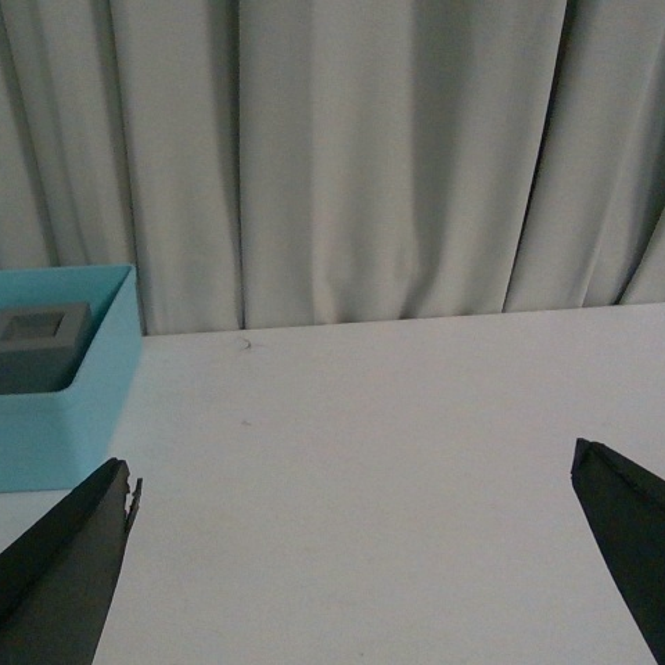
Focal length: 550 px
> Looking at the image, how far left or right of the fingertips is the blue box near [29, 457] (cm)? Just the number. Count right as positive.
-20.8
> depth of the blue box near [29, 457]
Measure in cm. Just the number.
42.8
